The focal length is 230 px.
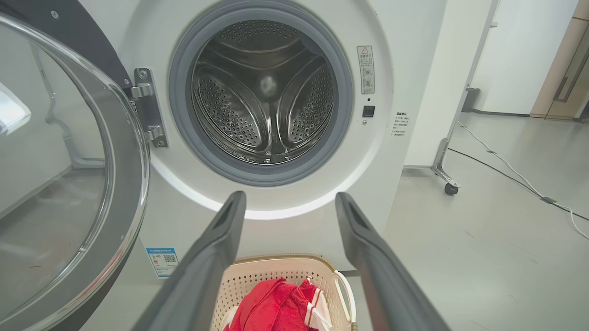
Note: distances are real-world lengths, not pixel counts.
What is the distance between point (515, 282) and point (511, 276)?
23 millimetres

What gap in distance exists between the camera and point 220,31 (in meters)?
0.34

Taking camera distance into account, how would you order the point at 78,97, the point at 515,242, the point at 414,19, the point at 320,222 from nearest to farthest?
the point at 78,97, the point at 414,19, the point at 320,222, the point at 515,242

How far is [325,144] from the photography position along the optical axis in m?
0.43

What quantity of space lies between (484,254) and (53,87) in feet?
3.24

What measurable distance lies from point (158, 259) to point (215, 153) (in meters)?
0.30

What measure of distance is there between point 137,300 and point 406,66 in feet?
2.42

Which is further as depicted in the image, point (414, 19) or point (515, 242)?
point (515, 242)

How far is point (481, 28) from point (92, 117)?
114.6cm

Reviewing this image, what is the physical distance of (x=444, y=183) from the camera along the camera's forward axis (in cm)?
107.7

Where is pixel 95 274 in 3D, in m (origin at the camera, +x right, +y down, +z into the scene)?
(-0.178, 0.102, 0.198)

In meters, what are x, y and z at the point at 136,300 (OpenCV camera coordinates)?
(-0.366, 0.324, 0.519)

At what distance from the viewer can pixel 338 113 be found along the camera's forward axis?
15.82 inches

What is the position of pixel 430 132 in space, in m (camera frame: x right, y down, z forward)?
(0.605, -0.130, 0.997)

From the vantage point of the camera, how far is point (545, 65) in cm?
228.6

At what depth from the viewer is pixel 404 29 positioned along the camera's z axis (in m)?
0.33

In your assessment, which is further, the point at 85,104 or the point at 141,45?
the point at 141,45

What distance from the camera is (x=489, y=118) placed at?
240.7cm

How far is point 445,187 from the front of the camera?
3.292ft

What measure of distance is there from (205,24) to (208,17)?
15 mm

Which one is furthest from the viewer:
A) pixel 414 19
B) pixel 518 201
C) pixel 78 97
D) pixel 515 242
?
pixel 518 201

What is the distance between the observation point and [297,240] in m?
0.51

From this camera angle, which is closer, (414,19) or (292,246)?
(414,19)
